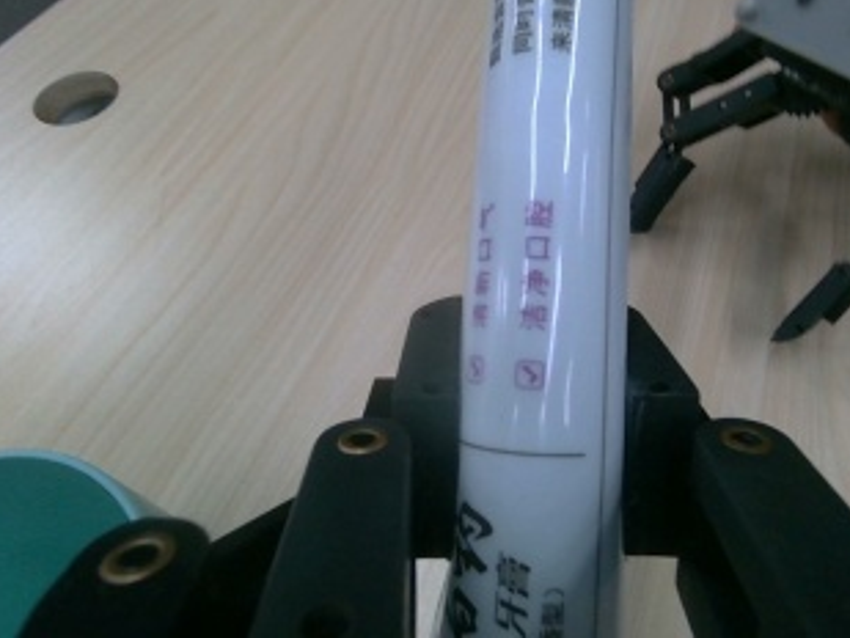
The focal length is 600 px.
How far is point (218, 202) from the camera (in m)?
0.31
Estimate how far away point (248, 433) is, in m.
0.24
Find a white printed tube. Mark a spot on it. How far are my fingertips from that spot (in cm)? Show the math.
Where the fingertips would meet: pixel (516, 347), depth ≈ 11.4 cm
White printed tube: pixel (543, 345), depth ≈ 7.4 cm
Ahead = object depth - fingertip depth = 7.4 - 11.4 = -4.0 cm
Right of the fingertips ≈ 0.0 cm
Down from the fingertips ≈ -0.3 cm
Total distance = √(ahead² + right² + down²) = √((-4.0)² + 0.0² + (-0.3)²) = 4.0 cm
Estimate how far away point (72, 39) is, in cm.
39.4
